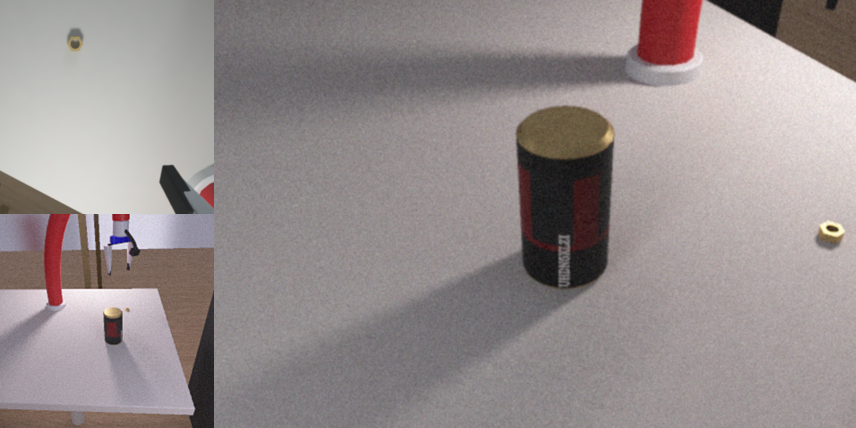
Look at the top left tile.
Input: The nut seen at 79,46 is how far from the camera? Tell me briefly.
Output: Approximately 22.9 cm.
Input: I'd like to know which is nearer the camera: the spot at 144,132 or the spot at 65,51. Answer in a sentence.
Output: The spot at 65,51 sits closer.
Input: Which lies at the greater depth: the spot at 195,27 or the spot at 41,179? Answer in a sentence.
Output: That's the spot at 41,179.
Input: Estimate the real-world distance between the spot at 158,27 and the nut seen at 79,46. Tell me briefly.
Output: approx 9.6 cm
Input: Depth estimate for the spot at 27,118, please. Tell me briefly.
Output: Somewhere near 25.9 cm.
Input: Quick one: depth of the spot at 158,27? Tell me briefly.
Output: Estimated at 24.7 cm.
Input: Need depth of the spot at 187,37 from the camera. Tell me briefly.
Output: About 25.8 cm.
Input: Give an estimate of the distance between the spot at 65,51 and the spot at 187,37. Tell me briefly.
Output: 15.0 cm or so.
